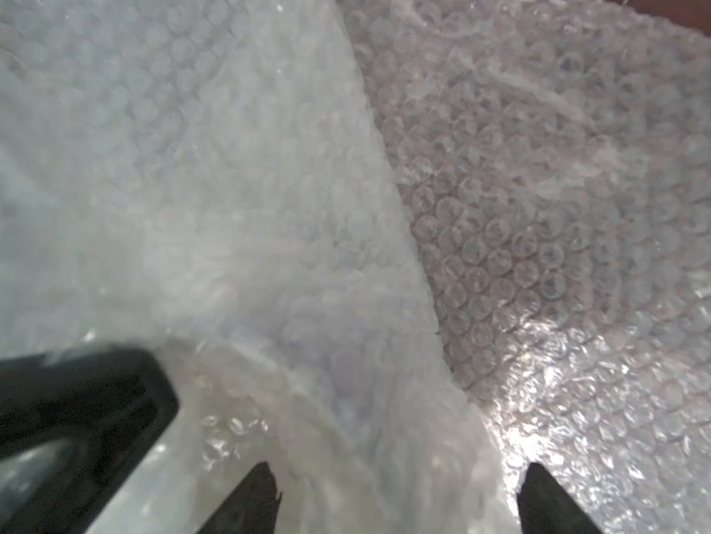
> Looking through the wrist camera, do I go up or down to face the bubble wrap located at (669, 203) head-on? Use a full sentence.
Going by the hand-eye camera, the hand must shift toward the bubble wrap located at (669, 203) up.
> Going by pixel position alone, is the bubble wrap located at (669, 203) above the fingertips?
Yes.
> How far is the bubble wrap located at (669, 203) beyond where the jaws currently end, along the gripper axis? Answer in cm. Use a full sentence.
Moving straight along its axis, the tool tip reaches the level of the bubble wrap located at (669, 203) after 6.2 centimeters.
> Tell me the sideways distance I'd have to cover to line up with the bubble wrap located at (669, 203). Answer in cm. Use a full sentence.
To line the gripper up with the bubble wrap located at (669, 203), it needs to move 9.4 centimeters to the right.
